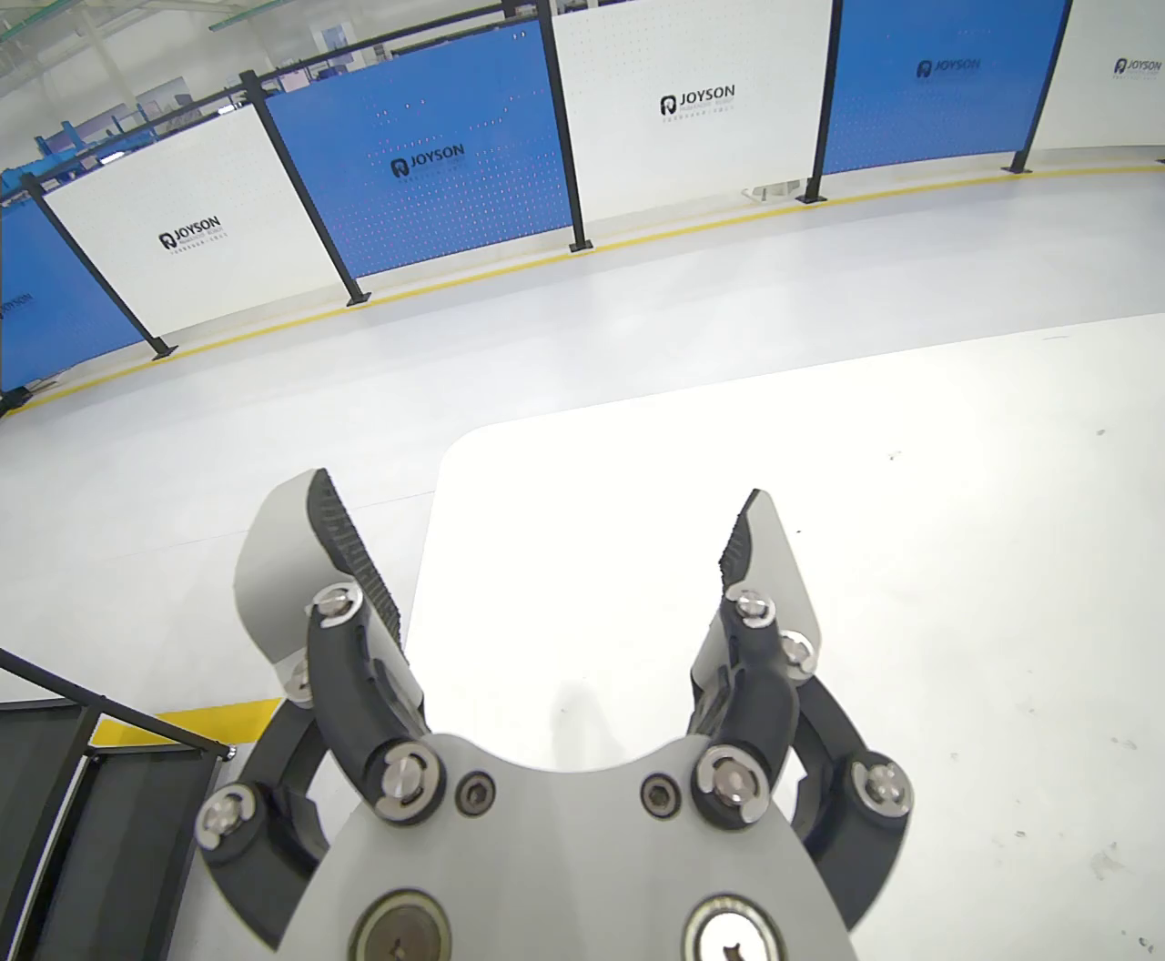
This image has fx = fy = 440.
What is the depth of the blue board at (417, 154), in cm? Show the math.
Physical size ~ 127.9 cm
Endpoints: (305, 183), (554, 120)
Size in the image = sqrt((554 - 305)**2 + (183 - 120)**2) = 257 px
Distance = focal length * physical size / size in the image = 440 * 127.9 / 257 = 219.0 cm
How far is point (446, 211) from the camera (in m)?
2.272
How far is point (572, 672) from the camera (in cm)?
26.7
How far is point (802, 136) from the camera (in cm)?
222.0
